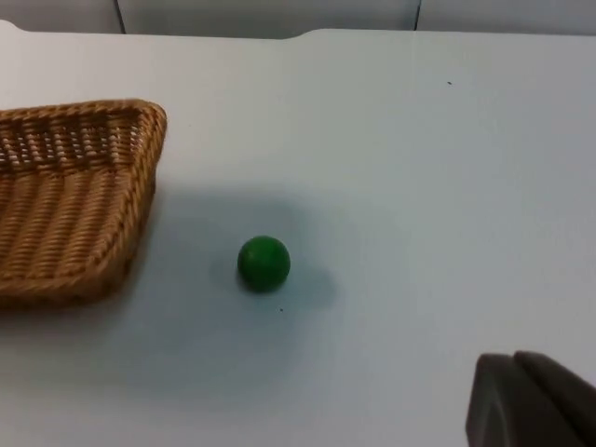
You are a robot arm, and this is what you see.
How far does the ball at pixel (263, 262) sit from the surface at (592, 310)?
The distance is about 10.6in.
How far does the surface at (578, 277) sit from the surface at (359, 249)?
The distance is about 7.3in.
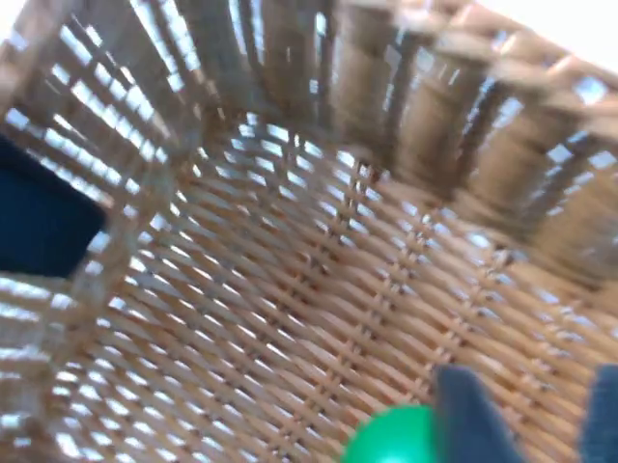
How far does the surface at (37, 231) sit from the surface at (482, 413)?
The distance is about 4.9in.
